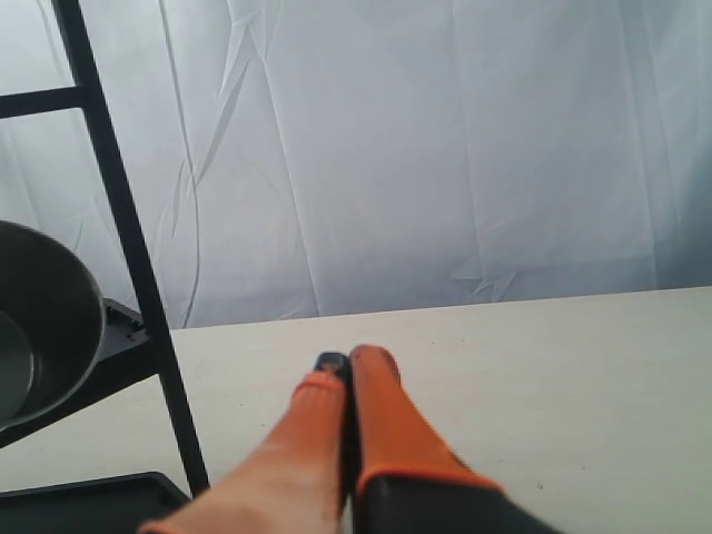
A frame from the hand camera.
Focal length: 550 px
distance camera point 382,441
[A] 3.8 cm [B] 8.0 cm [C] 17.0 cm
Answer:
B
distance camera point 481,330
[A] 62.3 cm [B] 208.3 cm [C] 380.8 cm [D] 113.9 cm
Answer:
A
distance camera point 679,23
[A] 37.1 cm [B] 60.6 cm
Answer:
B
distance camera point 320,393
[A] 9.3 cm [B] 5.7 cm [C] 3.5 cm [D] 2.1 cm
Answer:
A
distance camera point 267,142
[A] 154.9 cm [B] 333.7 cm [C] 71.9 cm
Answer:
C
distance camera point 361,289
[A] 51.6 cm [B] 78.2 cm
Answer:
B
